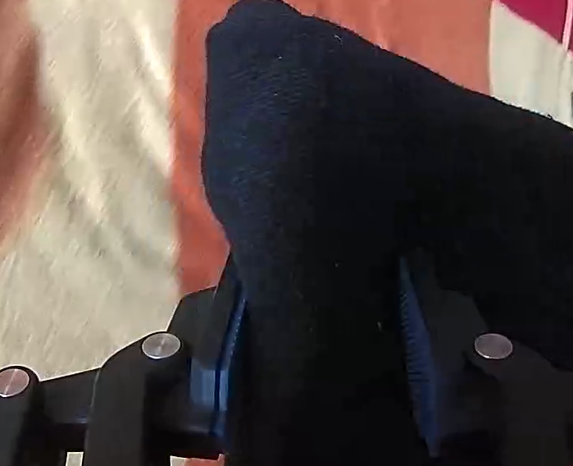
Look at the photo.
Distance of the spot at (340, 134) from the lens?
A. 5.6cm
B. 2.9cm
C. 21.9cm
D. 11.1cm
D
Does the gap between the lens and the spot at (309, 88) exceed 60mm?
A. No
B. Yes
B
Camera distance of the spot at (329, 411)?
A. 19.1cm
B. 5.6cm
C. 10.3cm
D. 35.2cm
C
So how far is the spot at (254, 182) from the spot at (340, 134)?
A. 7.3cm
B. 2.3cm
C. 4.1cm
B
